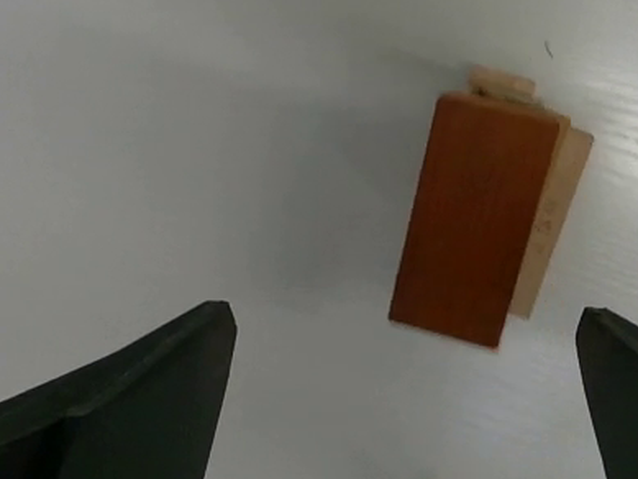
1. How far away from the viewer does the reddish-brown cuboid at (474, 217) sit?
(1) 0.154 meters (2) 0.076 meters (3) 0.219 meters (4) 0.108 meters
1
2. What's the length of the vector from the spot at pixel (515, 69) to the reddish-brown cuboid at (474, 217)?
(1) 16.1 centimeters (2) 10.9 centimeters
2
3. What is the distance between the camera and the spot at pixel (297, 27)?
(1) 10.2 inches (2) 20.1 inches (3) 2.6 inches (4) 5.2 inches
1
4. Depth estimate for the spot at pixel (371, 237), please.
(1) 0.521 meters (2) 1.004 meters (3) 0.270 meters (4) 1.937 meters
3
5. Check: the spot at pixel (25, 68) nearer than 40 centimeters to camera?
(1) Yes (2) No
1
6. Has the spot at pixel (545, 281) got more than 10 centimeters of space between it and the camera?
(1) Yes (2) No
1
